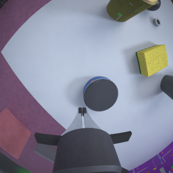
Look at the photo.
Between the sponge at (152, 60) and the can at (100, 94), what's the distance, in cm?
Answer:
16.3
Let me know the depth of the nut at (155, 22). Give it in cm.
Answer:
17.8
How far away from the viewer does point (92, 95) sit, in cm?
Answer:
20.7
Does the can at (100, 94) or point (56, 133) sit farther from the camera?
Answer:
point (56, 133)
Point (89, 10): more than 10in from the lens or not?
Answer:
No.
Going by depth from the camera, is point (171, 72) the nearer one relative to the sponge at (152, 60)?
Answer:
No.
